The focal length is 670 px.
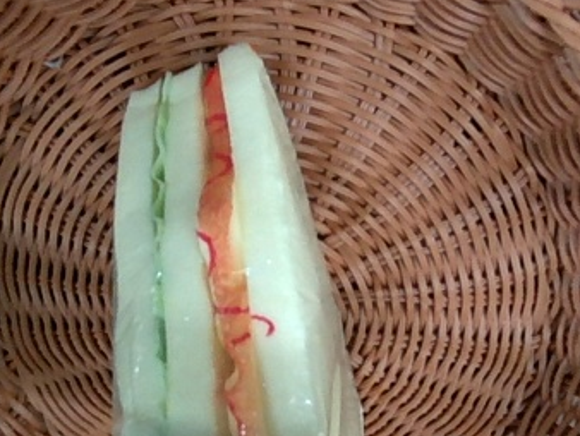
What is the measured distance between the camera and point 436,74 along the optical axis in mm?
217

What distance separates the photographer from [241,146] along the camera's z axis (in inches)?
6.88

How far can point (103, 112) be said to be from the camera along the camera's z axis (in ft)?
0.765

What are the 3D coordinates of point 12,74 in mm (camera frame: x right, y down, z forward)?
(-91, -47, 225)

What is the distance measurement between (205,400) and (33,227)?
12.7 centimetres

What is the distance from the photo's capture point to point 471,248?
0.233 meters

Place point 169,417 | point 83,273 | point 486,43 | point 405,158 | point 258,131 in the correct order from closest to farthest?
1. point 169,417
2. point 258,131
3. point 486,43
4. point 405,158
5. point 83,273

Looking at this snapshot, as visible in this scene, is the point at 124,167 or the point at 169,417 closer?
the point at 169,417

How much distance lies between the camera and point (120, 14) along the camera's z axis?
0.719ft

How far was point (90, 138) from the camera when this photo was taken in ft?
0.783

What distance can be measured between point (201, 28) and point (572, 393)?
0.601 ft

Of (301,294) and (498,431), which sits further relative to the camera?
(498,431)

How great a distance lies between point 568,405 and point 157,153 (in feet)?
0.563

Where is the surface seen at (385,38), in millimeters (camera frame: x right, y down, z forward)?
(31, -58, 215)

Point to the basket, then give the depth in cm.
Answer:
[525,246], 23.3 cm

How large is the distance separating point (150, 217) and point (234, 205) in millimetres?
24

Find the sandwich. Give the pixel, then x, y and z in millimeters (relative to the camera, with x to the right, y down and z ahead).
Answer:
(223, 366), at (-15, 35, 156)

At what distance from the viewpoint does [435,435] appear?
0.857 ft

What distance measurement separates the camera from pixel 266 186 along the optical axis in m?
0.169
